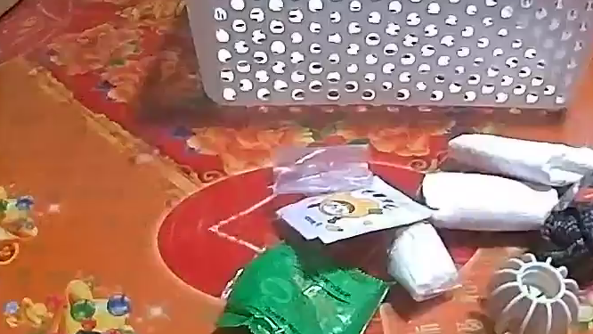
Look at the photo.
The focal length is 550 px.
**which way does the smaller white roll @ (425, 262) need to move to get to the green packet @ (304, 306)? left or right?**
Left

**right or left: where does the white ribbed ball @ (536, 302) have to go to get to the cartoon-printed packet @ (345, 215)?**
Left

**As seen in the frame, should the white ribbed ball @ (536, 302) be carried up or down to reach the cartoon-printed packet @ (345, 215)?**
Up

